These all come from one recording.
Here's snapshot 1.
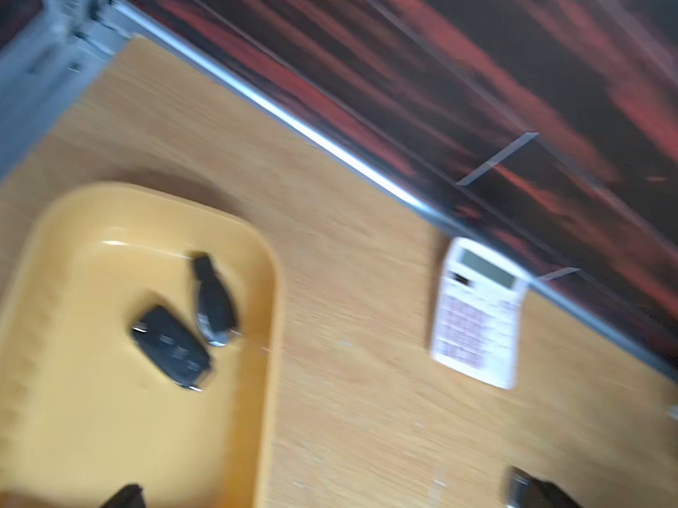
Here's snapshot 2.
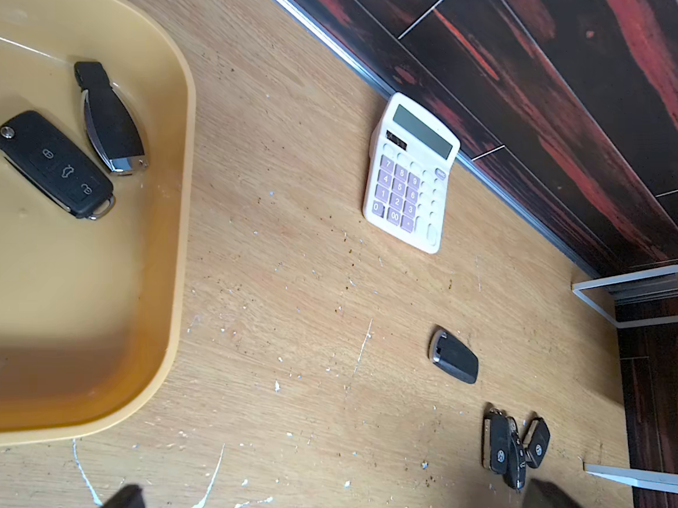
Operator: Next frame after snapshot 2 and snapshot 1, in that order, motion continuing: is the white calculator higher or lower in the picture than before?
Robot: lower
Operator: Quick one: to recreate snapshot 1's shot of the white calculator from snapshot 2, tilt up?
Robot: yes
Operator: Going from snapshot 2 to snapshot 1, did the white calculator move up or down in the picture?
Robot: down
